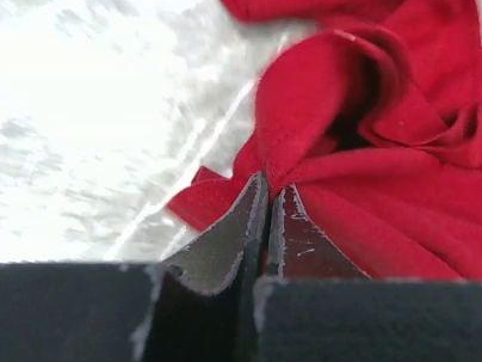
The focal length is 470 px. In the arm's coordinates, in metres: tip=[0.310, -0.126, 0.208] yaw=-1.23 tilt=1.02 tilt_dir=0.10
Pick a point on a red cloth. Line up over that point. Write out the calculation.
Red cloth: at (443, 167)
Where the gripper would land: (191, 181)
Gap right in the picture ≈ 0.181 m
Gap up in the picture ≈ 0.012 m
Picture right, in the arm's axes = (cos(yaw), sin(yaw)) = (cos(-1.23), sin(-1.23)) = (0.334, -0.942)
Picture up, in the arm's axes = (-sin(yaw), cos(yaw)) = (0.942, 0.334)
Move = gap right × picture right + gap up × picture up = 0.181 × (0.334, -0.942) + 0.012 × (0.942, 0.334) = (0.072, -0.166) m
New position = tip + move = (0.310, -0.126) + (0.072, -0.166) = (0.382, -0.292) m
Length of the move = √(0.072² + (-0.166)²) = 0.181 m
Lined up to begin with (within 0.02 m)? 0.181 ≥ 0.02, so no
